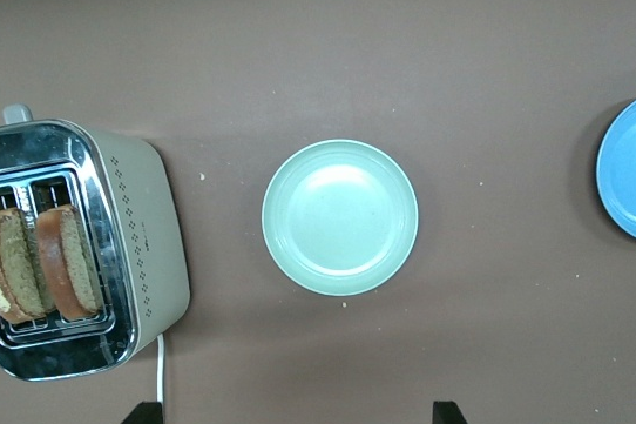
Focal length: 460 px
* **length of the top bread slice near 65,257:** 4 in
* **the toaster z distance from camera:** 16 in
